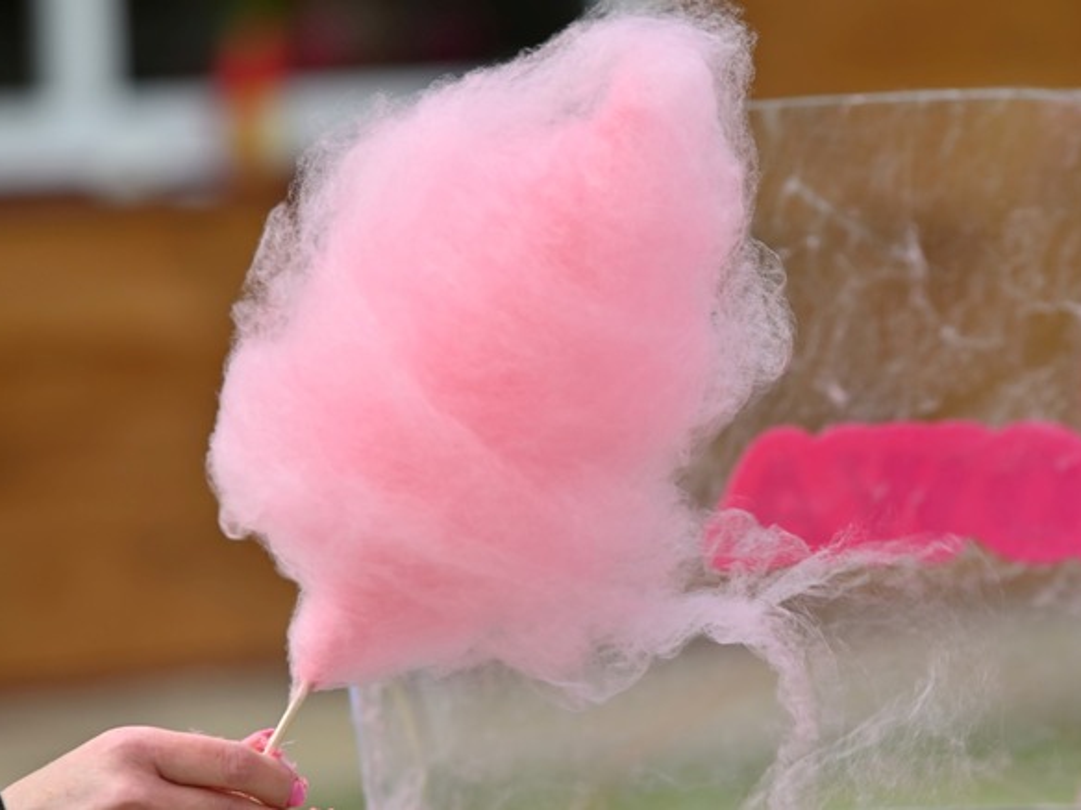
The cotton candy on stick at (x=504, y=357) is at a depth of 1.39 m.
